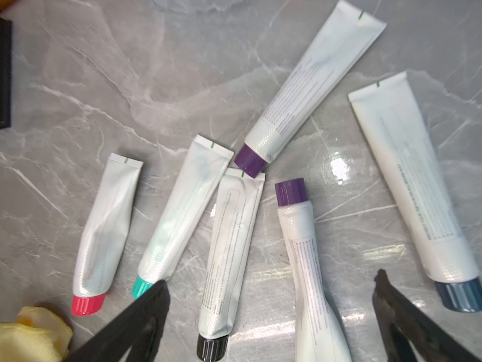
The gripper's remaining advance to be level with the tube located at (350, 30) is 161 millimeters.
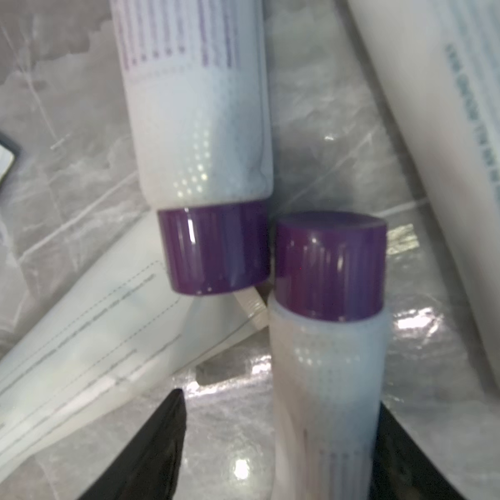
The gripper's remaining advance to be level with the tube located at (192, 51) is 8 millimeters.
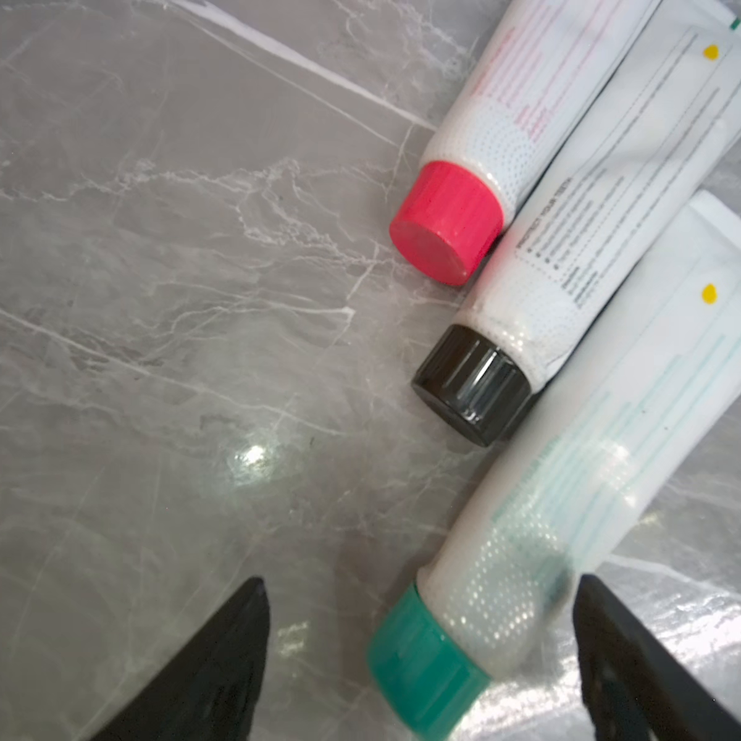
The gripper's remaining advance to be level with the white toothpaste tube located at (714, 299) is 51 millimeters.
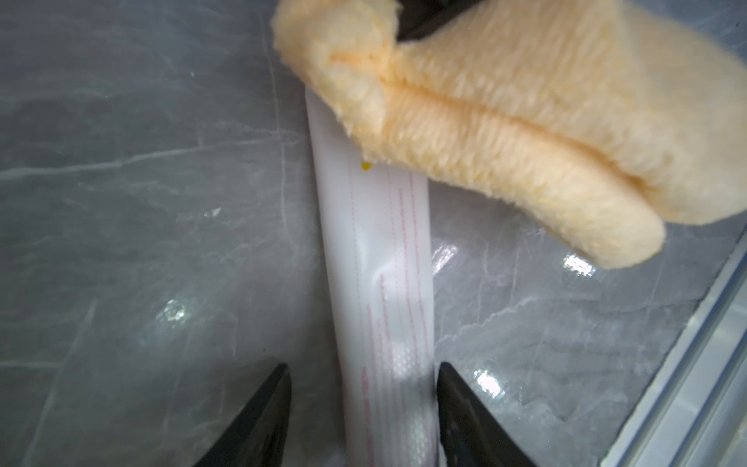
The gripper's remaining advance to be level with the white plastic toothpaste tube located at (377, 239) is 19 millimeters.
